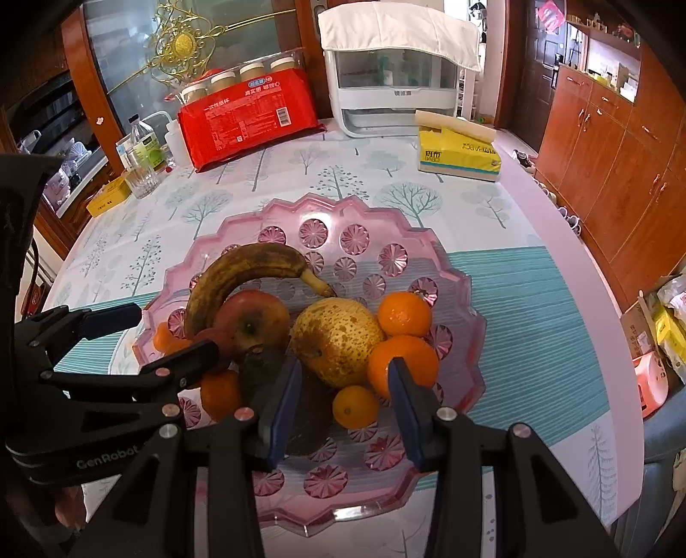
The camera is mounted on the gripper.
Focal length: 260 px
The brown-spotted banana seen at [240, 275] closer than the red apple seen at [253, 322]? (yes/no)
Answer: no
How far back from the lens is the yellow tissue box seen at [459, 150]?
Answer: about 32.5 cm
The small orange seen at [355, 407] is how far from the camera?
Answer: about 15.1 cm
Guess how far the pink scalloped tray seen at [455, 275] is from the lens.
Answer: about 18.0 cm
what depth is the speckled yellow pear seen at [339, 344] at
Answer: about 16.6 cm
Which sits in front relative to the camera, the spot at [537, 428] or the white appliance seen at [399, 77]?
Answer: the spot at [537, 428]
